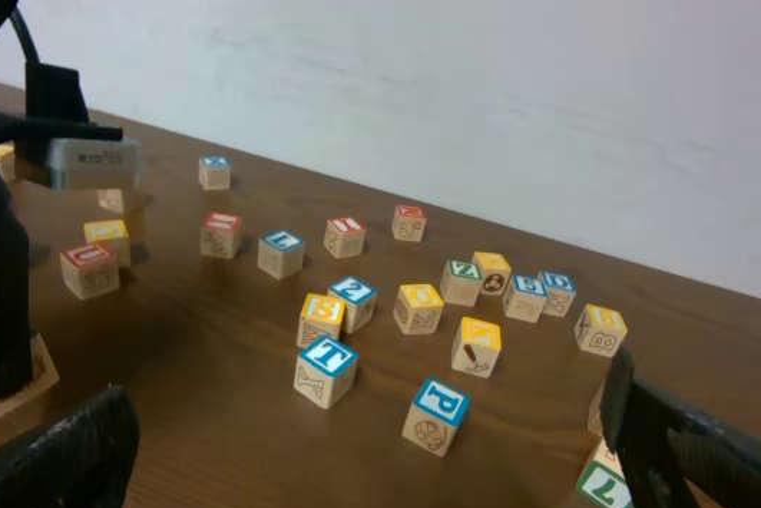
The pale block at <417, 306>: how far in front of the fingers, along the direction the hand points?
To be level with the pale block at <417, 306>, the gripper must still advance 0.25 m.
From fingertips to the cube at <350, 289>, what's the distance?
The distance from the fingertips to the cube at <350, 289> is 0.28 m.
What's the sideways correction so the jaws line up with the pale block at <417, 306>?
For the fingers to line up with the pale block at <417, 306>, the hand should shift 0.04 m right.
